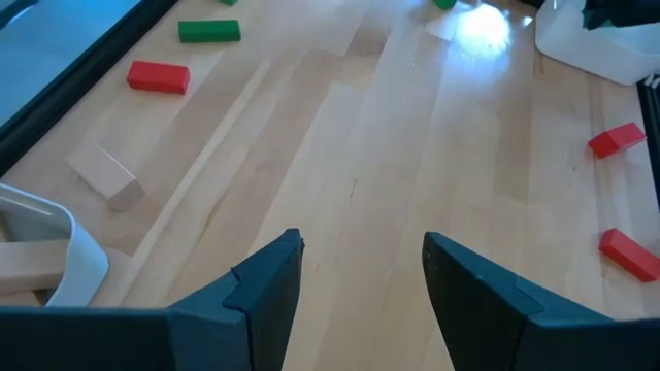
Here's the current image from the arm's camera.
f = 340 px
Input: Looking at this wrist camera image, in which direction, left or right, would the green block @ column 198, row 31 have to be shifted to sit in line with the gripper?
Output: Right.
Input: is the plain tan wooden block @ column 99, row 169 right of the gripper? True or false?
Output: False.
Input: Given the plain tan wooden block @ column 99, row 169, is the green block @ column 198, row 31 down or up from it in the picture?
Output: Up.
